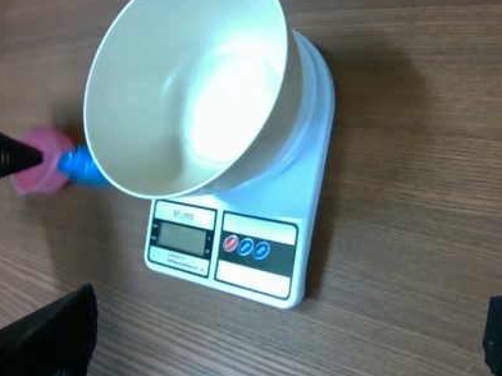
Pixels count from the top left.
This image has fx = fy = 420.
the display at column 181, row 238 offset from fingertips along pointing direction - 8.5 inches.
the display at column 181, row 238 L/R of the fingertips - Left.
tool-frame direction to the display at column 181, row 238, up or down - Down.
